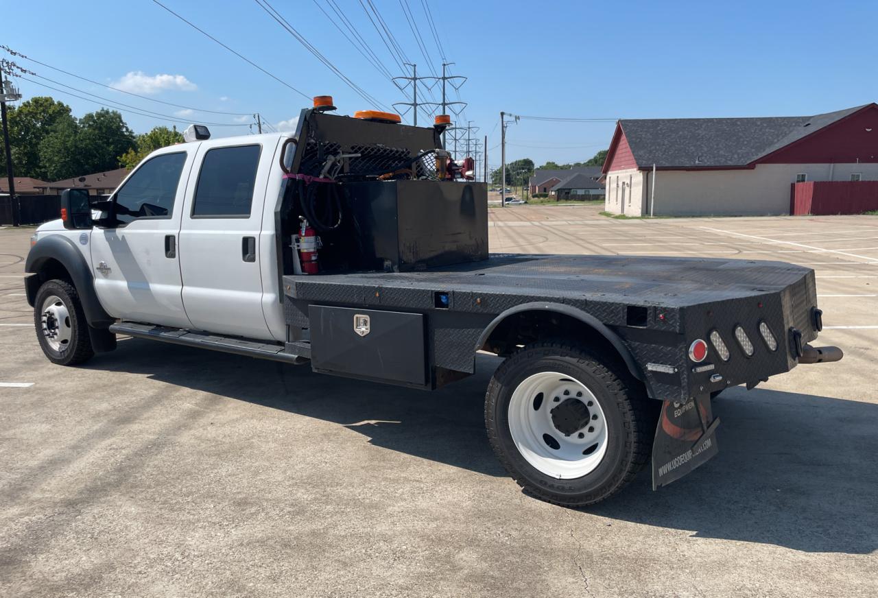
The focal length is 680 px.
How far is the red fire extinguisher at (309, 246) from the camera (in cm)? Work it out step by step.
Opposite edges: (306, 219), (306, 274)
Physical span: about 40.7 cm
Span in the image = 274 - 219 = 55 px
Depth = focal length * physical span / span in the image = 680 * 40.7 / 55 = 503.2 cm
